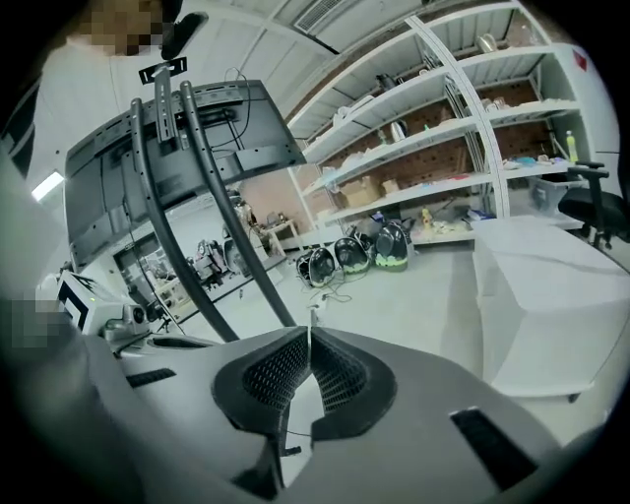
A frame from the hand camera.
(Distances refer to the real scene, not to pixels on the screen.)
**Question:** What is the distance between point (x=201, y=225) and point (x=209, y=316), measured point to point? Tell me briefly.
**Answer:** The distance separating point (x=201, y=225) and point (x=209, y=316) is roughly 5.32 meters.

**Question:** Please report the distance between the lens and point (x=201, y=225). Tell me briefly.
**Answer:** Point (x=201, y=225) sits 4.35 meters from the camera.

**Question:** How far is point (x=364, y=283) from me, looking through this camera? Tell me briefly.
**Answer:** Measured from the camera, point (x=364, y=283) is 1.32 meters away.

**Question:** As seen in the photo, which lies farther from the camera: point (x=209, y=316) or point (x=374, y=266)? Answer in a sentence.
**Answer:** Of point (x=209, y=316) and point (x=374, y=266), the more distant from the viewpoint is point (x=374, y=266).

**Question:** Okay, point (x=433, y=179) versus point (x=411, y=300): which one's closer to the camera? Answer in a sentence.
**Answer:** Between point (x=411, y=300) and point (x=433, y=179), the nearer to the camera turns out to be point (x=411, y=300).

